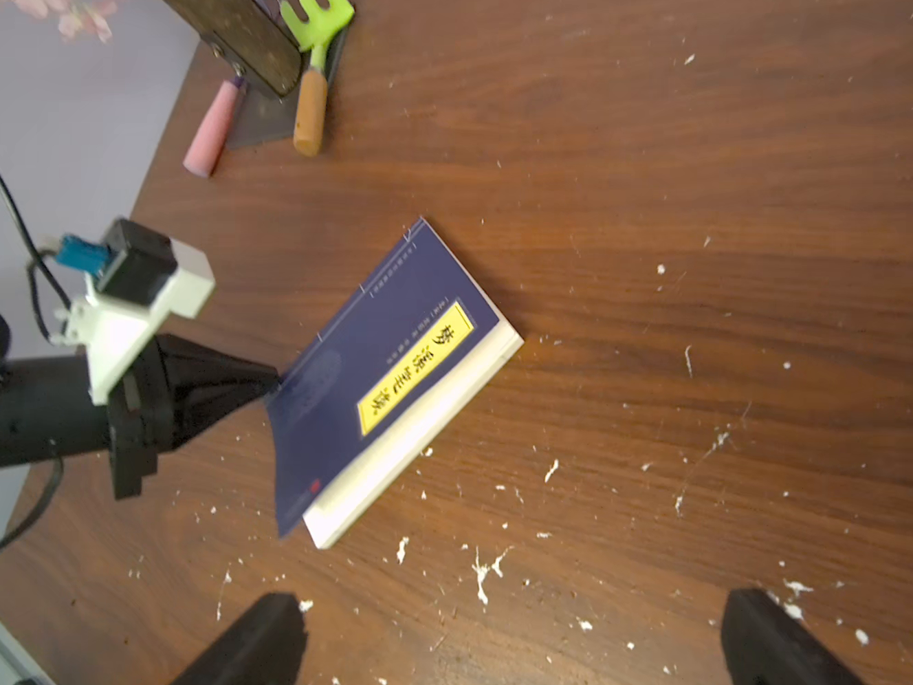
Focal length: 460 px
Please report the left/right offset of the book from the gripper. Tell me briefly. Approximately 7.5 cm to the left.
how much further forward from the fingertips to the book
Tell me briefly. Roughly 22.9 cm ahead of the tips.
